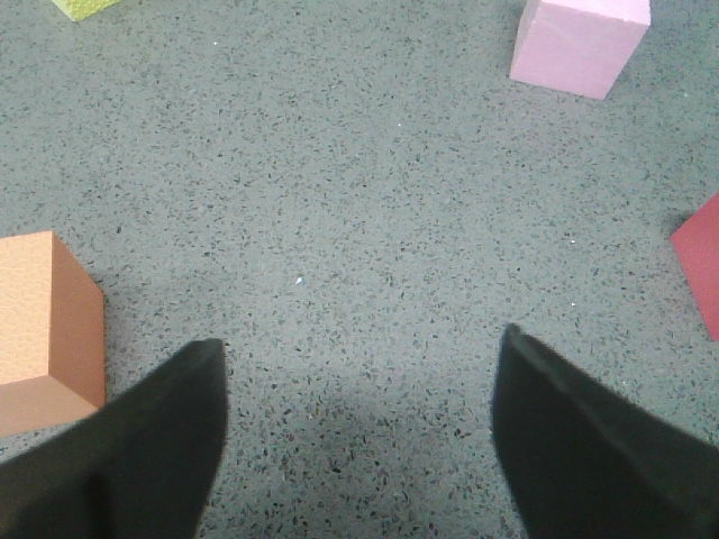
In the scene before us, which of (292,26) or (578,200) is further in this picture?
(292,26)

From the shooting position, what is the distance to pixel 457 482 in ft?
0.79

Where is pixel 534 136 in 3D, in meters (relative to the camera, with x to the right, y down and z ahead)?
(0.107, -0.067, 0.341)

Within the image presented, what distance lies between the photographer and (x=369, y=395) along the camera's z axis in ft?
0.84

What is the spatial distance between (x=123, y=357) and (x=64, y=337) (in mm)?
48

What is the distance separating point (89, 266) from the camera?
0.28 meters

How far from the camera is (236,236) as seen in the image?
0.960ft

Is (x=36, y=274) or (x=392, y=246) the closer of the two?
(x=36, y=274)

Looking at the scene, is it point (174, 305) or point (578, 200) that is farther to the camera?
point (578, 200)

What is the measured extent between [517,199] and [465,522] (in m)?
0.17

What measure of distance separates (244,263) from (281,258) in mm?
19

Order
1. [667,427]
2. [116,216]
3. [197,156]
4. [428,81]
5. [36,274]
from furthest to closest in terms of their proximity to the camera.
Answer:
[428,81] > [197,156] > [116,216] > [36,274] > [667,427]

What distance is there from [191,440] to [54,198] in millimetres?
250

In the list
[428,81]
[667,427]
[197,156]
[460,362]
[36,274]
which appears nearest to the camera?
[667,427]

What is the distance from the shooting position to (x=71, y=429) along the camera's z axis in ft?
0.26

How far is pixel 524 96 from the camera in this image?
0.36 metres

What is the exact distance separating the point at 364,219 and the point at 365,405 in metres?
0.10

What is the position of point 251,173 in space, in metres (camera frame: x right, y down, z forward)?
(-0.062, -0.040, 0.313)

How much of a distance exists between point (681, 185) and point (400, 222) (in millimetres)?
171

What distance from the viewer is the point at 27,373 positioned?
191 millimetres

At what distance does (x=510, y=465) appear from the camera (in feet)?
0.34

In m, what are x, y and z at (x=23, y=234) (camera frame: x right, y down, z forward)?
(-0.174, -0.005, 0.286)

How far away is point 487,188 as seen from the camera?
12.57 inches
